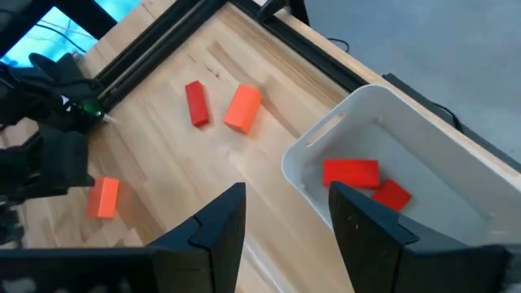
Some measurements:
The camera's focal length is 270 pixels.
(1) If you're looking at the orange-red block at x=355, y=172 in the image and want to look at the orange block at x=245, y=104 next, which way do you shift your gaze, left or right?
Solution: left
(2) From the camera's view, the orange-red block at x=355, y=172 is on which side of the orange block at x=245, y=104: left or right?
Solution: right
